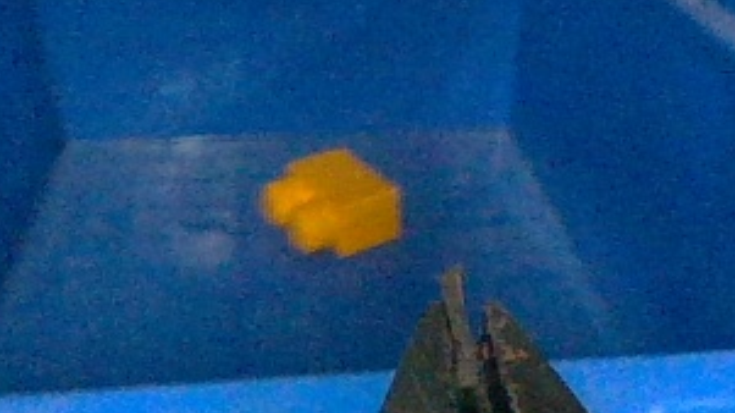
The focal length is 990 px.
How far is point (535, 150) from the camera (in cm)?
62.7
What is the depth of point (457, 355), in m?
0.09
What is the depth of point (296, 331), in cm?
50.1
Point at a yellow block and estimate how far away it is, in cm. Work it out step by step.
Location: (330, 199)
Edges: (262, 202), (399, 202)
Size in pixels = 399 − 262 = 137 px
Physical size ≈ 8.2 cm
Depth = focal length × physical size / size in pixels = 990 × 8.2 / 137 = 59.3 cm
